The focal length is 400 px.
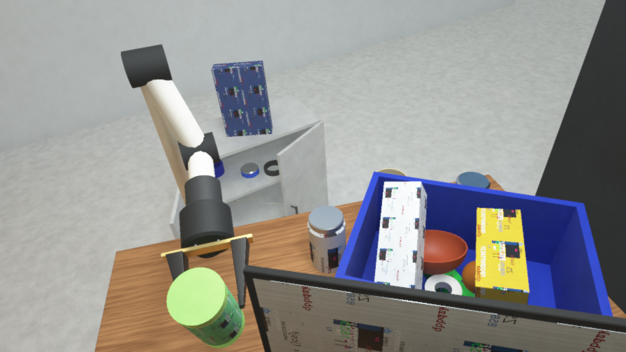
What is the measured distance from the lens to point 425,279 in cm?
84.0

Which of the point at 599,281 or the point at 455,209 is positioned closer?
the point at 599,281

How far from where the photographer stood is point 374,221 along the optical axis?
89.5 centimetres

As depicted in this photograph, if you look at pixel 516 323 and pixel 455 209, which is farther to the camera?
pixel 455 209

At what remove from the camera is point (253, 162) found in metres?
1.963

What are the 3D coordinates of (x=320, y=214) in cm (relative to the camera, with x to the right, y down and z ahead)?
(1.5, 8.0, 82.1)

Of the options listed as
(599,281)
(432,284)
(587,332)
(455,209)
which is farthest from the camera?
(455,209)

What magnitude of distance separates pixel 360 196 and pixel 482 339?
2.071 meters

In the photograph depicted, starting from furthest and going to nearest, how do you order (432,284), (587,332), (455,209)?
(455,209) > (432,284) > (587,332)

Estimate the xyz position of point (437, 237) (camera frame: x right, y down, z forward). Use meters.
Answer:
(0.263, 0.129, 0.843)

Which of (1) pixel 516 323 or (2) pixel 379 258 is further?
(2) pixel 379 258

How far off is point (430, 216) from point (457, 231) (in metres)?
0.070

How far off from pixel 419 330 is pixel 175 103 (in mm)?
487

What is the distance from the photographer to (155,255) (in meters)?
0.946

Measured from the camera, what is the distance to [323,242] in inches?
31.69

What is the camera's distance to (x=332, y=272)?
864 mm

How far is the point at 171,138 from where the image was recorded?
696 mm

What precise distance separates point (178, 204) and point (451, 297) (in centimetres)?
122.1

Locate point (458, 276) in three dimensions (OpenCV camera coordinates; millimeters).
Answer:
(289, 199, 793)

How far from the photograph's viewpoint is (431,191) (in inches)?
32.85

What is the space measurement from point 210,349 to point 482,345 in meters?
0.546

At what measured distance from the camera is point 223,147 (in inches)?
65.61

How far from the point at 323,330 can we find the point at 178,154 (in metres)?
0.450
